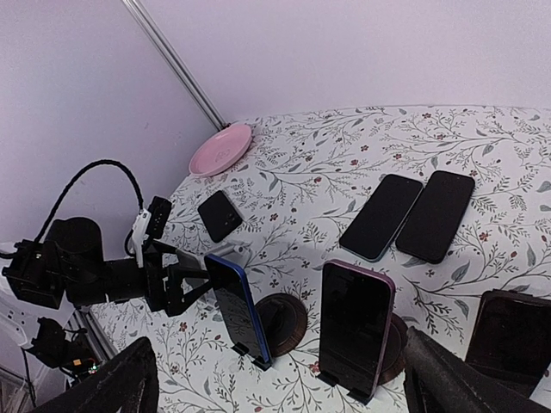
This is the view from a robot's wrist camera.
Estimate the camera's range to the point at <105, 243>. Answer in mm.
=> 716 millimeters
I'd like the distance from the camera to the point at <231, 292>. Answer in mm.
=> 311 millimeters
farther from camera: the point at <74, 353> or the point at <119, 141>?
=> The point at <119, 141>
Compute the depth of the point at <62, 390> in camera coordinates. Answer in mm.
=> 462 millimeters
What's the z-distance of the point at <108, 54> from the camera (mm)?
=> 646 millimeters
At what distance from the camera does the point at <67, 77> appear (mm)?
=> 575 millimeters
How far from the point at <67, 77> is the point at <105, 243> (mm)?
=> 463 millimeters
